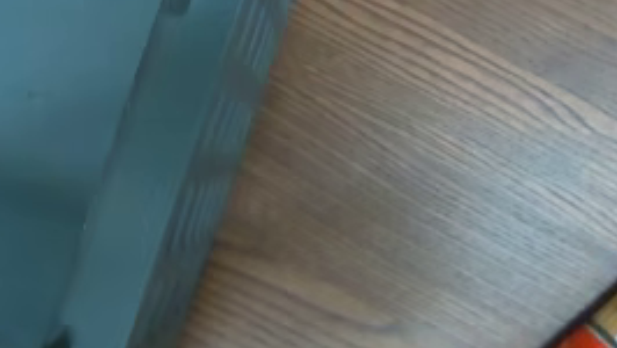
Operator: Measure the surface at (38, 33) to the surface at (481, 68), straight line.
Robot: Estimated: 0.246 m.
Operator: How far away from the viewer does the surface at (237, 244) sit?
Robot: Roughly 0.440 m from the viewpoint.
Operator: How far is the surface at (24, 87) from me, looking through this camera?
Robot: The surface at (24, 87) sits about 0.441 m away.
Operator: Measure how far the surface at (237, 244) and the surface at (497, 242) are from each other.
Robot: Around 0.147 m, point to point.
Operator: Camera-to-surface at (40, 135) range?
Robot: About 0.439 m.
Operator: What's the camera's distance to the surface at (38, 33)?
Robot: 0.440 m from the camera.
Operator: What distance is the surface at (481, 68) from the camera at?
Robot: Estimated at 0.425 m.
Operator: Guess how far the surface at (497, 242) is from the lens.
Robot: The surface at (497, 242) sits about 0.422 m away.
